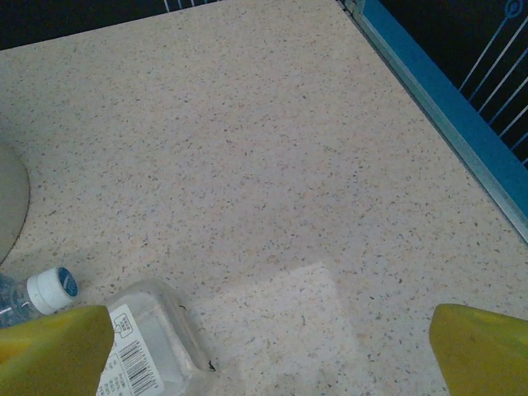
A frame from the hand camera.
Q1. To shift a zoomed-in viewing window from the white-and-blue bottle cap seen at <52, 289> over to the white barcode label seen at <144, 347>, would the window move right or left?
A1. Right

Q2. From the camera's view, does putting your hand on the right side of the white-and-blue bottle cap seen at <52, 289> and pushing move the white-and-blue bottle cap seen at <52, 289> toward the white barcode label seen at <144, 347>?
A2. No

